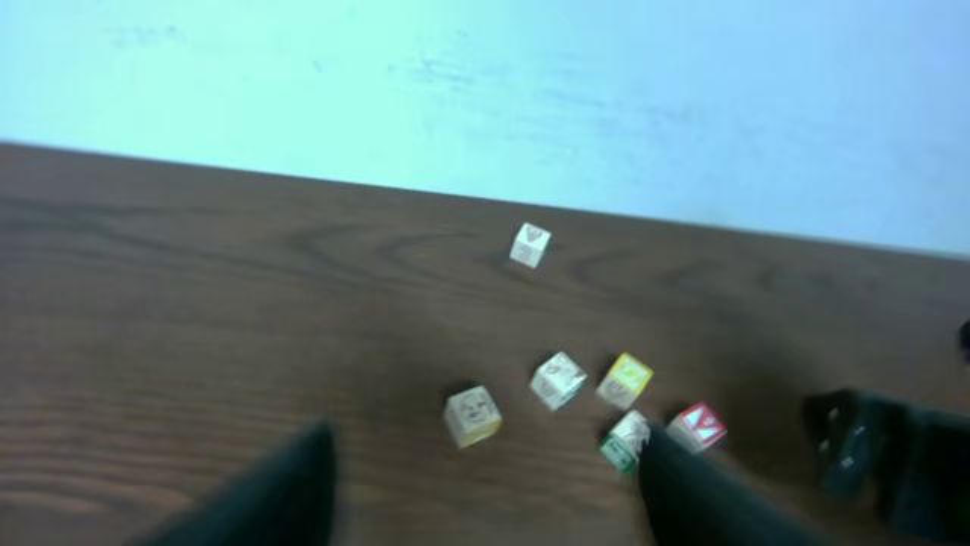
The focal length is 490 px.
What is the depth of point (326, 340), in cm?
41.4
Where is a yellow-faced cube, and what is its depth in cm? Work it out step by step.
Pixel: (628, 378)
Edges: (611, 403), (638, 361)
Span in the image = sqrt((638 - 611)**2 + (403 - 361)**2) = 50 px
Actual span ~ 4.3 cm
Depth = focal length * actual span / span in the image = 490 * 4.3 / 50 = 42.1 cm
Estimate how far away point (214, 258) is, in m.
0.447
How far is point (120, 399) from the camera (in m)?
0.348
